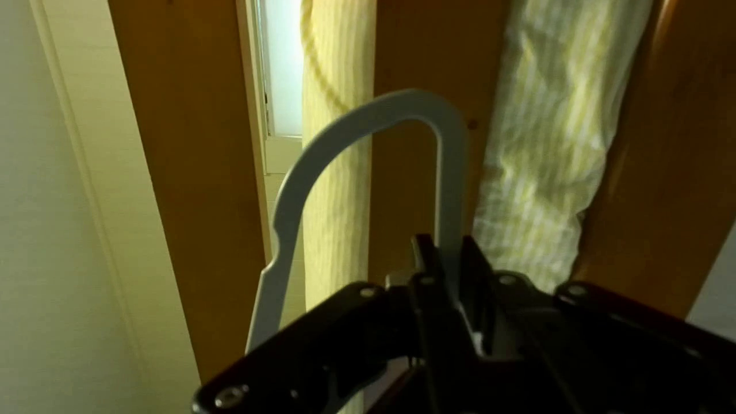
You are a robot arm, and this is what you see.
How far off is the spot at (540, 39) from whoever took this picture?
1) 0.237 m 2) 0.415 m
1
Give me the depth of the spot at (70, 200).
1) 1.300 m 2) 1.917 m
1
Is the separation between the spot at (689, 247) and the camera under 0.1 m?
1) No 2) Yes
1
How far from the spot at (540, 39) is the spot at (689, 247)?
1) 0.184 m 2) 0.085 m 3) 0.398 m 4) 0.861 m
1
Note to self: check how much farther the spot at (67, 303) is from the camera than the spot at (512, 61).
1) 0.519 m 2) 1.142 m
2
